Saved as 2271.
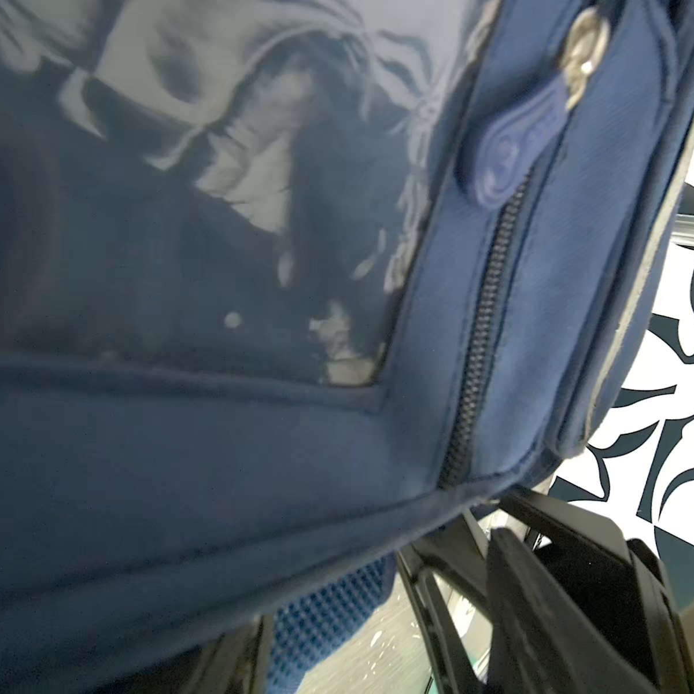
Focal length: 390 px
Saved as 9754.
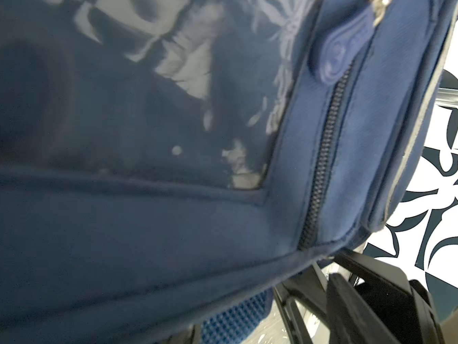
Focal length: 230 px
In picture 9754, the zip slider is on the right.
